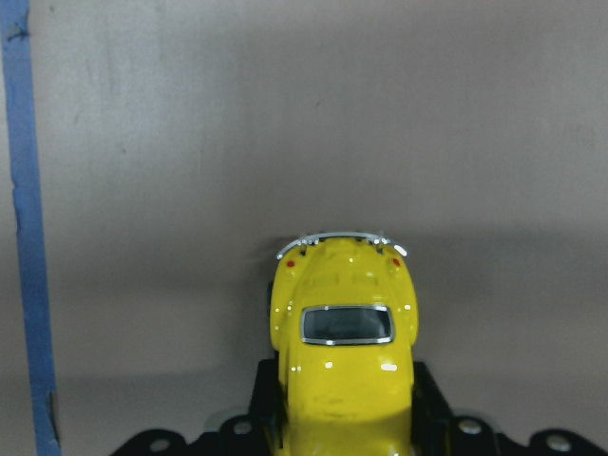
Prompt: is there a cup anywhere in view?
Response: no, no cup here

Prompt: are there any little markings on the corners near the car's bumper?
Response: yes, there's a small red dot like a tail light on each side near the silver bumper.

Prompt: Between the spot at pixel (172,112) and the car at (342,343), how far is it? In inches, please. Round it. Say it as you would aloud.
Response: four inches

Prompt: How far away does the spot at pixel (508,359) sit from the point where this was shot? In inches, please. Round it. Say it as you would aloud.
Response: six inches

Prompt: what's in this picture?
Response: a yellow toy beetle car seen from above between black gripper fingers, on a plain grayish surface with a strip of blue tape on the left.

